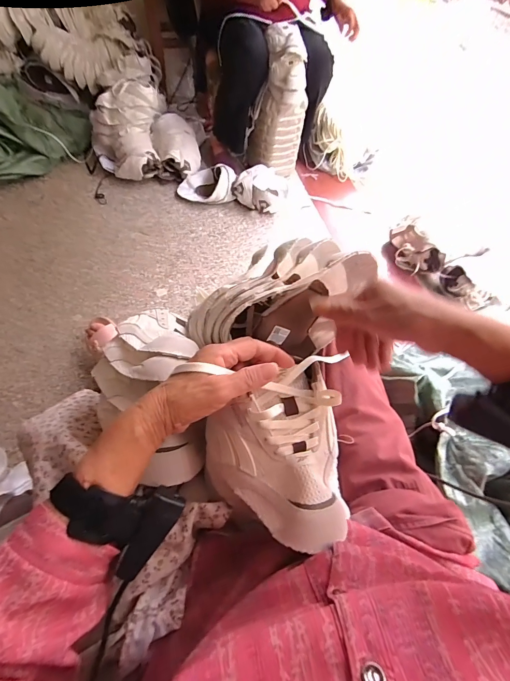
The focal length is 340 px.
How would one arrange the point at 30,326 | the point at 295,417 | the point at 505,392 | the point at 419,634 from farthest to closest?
the point at 30,326 > the point at 295,417 > the point at 505,392 > the point at 419,634

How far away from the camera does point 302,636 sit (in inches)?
8.08

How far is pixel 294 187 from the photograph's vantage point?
1395 millimetres

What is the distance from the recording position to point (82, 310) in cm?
99.4

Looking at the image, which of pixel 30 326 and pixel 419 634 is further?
pixel 30 326

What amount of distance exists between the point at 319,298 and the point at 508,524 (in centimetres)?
62.2

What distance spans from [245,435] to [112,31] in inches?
71.18

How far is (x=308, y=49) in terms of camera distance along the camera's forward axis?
3.849 ft

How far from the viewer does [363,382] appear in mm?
456

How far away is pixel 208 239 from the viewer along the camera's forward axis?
1.206 metres

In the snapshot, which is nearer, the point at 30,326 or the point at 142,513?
the point at 142,513

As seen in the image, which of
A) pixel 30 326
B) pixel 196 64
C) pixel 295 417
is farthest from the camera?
pixel 196 64

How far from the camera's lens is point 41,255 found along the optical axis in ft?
3.613

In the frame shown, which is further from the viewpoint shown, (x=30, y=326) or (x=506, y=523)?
(x=30, y=326)

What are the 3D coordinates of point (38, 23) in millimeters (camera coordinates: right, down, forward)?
(-820, -1198, 1293)

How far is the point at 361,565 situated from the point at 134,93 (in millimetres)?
1508

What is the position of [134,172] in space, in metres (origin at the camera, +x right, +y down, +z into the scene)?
(-0.444, -0.616, 1.258)

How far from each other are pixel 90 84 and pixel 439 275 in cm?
158.0

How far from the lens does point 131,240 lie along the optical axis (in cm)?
115.7

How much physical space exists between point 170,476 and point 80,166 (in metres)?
1.441

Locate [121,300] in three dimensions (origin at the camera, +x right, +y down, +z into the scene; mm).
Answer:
(-402, -120, 1029)

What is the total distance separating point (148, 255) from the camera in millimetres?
1133

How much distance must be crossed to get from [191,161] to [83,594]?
138.1cm
